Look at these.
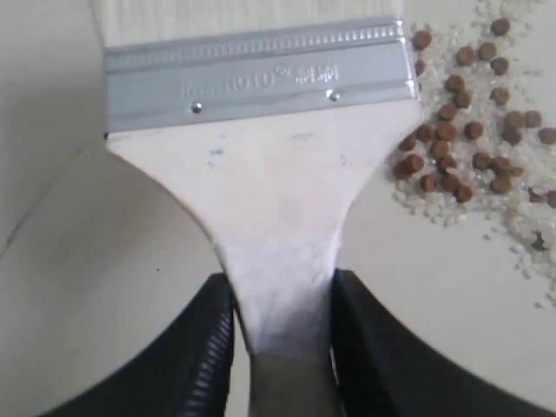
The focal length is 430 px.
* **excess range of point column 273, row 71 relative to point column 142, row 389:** 1.7 inches
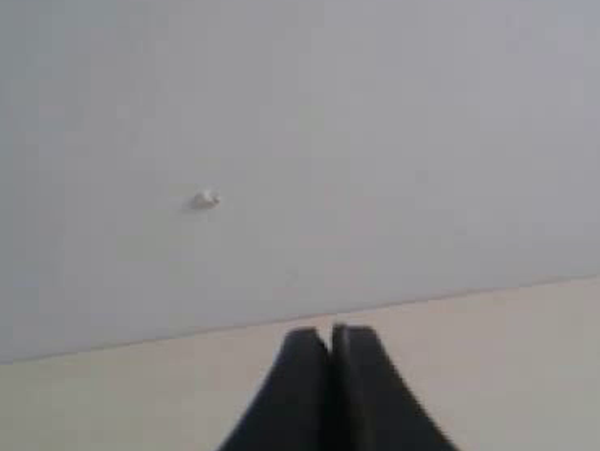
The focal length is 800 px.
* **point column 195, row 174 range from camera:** 27.2 inches
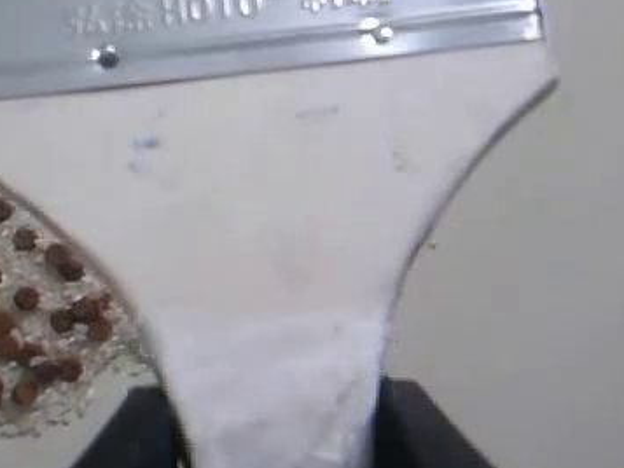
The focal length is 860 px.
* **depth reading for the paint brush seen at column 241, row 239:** 4.1 inches
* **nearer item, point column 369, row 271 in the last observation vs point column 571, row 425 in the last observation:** point column 369, row 271 in the last observation
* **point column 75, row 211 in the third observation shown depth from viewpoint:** 4.0 inches
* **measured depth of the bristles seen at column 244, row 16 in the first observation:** 4.2 inches
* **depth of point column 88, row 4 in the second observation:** 24.5 inches
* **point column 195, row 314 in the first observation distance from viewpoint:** 3.4 inches
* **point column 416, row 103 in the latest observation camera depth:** 4.3 inches
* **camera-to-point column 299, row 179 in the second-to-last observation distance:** 28.2 inches
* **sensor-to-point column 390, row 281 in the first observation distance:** 7.3 inches
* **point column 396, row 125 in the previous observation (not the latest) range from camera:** 28.4 inches
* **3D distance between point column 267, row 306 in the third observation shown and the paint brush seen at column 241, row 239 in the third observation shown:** 0.3 inches
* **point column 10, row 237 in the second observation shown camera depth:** 26.4 inches
